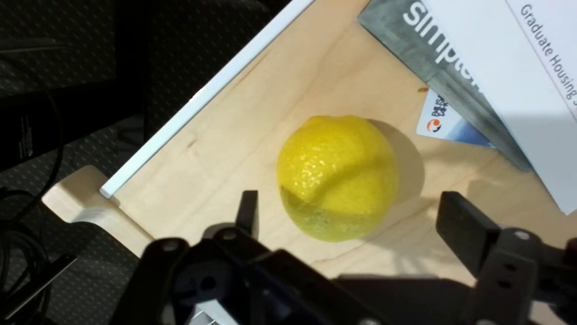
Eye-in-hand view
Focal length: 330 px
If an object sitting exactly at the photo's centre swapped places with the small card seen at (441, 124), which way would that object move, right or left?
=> right
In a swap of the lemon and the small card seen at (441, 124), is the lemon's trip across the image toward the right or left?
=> right
